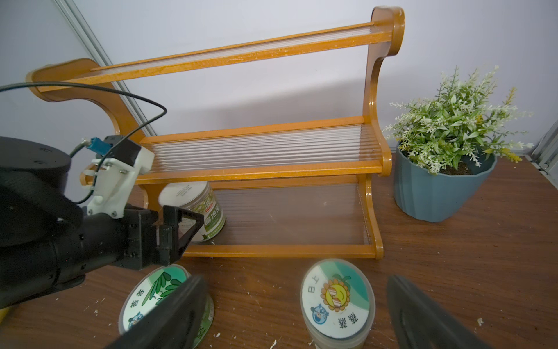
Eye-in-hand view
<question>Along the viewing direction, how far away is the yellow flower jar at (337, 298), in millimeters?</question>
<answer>Around 225 millimeters.</answer>
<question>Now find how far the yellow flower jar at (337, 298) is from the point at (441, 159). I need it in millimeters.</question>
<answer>Around 236 millimeters.</answer>
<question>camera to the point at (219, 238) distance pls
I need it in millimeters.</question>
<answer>Roughly 402 millimeters.</answer>
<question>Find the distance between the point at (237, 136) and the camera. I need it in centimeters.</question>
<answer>Its depth is about 38.0 centimeters.</answer>
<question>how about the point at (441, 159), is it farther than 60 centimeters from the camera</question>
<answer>no</answer>
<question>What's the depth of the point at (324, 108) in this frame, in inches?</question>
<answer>It's roughly 20.9 inches from the lens.</answer>
